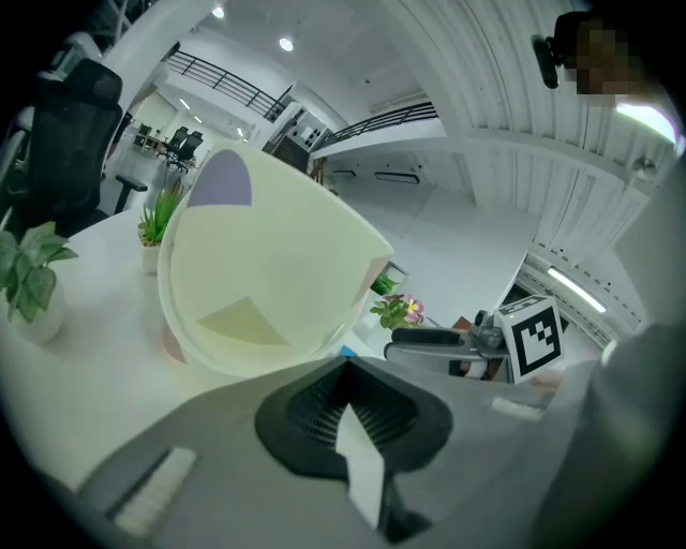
Input: whats closer to the camera the spot at pixel (297, 300) or the container at (269, 269)
Not visible? Then just say "null".
Output: the container at (269, 269)
